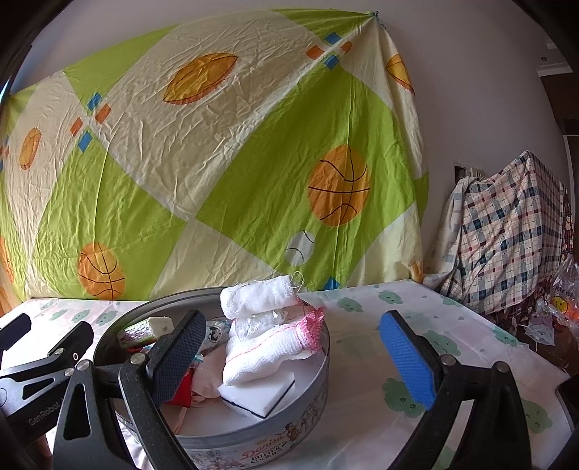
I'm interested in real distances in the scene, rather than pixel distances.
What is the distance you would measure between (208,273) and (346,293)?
28.8cm

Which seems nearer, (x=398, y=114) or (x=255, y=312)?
(x=255, y=312)

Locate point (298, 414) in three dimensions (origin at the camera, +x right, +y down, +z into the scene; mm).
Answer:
(5, 117, 126)

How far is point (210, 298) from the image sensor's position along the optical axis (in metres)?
0.337

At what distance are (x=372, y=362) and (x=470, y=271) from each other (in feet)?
1.386

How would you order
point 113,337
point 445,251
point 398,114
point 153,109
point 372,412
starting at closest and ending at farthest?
point 372,412 → point 113,337 → point 153,109 → point 398,114 → point 445,251

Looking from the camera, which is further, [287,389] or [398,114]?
[398,114]

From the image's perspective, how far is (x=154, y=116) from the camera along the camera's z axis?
0.312m

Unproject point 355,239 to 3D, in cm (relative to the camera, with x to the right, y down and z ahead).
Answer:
(13.5, -2.1, 45.7)

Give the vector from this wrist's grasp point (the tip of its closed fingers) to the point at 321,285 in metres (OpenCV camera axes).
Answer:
(0.063, 0.041, 0.343)

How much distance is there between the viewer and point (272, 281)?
0.225 m

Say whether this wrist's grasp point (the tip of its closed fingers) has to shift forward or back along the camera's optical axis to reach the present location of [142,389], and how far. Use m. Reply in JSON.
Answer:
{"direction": "back", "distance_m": 0.080}

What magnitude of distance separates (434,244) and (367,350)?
0.390 meters

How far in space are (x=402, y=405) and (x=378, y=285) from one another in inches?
13.01

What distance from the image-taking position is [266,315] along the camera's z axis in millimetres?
215

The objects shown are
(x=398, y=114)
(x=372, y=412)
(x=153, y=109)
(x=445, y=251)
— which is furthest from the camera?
(x=445, y=251)

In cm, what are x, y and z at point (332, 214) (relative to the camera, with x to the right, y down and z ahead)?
(8.1, -6.9, 43.8)

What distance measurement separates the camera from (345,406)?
0.589 ft

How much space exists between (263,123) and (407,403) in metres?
0.468

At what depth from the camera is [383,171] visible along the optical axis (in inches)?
16.86

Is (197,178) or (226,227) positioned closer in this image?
(197,178)

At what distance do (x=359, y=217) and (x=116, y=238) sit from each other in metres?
0.510

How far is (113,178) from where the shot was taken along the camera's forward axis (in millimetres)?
317

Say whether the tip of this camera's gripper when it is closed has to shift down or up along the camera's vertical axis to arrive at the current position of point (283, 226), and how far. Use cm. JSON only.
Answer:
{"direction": "up", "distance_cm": 8.1}

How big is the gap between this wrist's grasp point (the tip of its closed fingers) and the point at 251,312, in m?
0.102

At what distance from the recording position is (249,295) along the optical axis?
0.218 metres

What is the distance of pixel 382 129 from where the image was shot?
1.327ft
